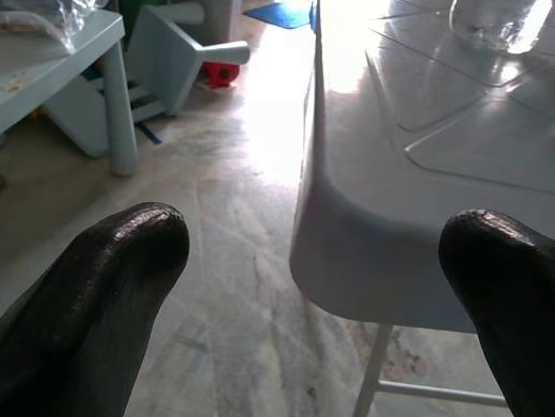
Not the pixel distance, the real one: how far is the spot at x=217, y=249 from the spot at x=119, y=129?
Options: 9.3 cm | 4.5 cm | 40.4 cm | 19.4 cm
40.4 cm
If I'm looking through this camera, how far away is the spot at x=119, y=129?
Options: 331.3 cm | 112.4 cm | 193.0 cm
112.4 cm
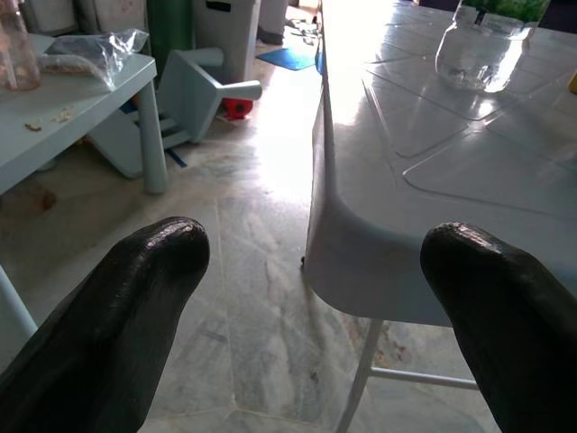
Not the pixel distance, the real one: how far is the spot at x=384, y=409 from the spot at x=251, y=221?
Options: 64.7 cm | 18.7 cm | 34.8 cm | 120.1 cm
64.7 cm
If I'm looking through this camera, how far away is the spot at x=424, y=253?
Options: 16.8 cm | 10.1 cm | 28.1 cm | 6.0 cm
10.1 cm
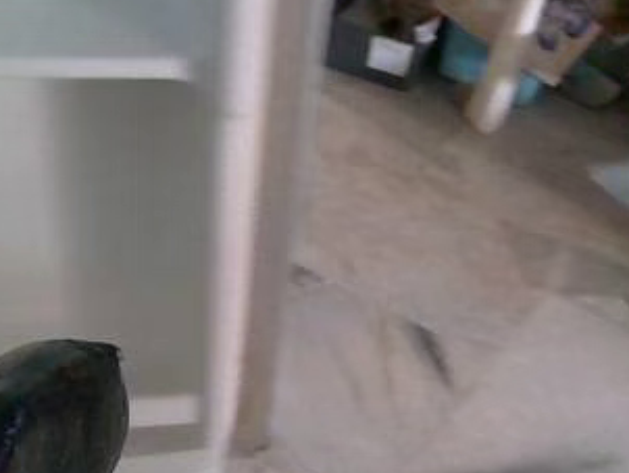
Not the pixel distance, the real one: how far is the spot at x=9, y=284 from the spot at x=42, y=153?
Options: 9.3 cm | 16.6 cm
9.3 cm
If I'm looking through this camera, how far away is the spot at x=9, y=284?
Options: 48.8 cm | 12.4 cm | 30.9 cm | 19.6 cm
48.8 cm
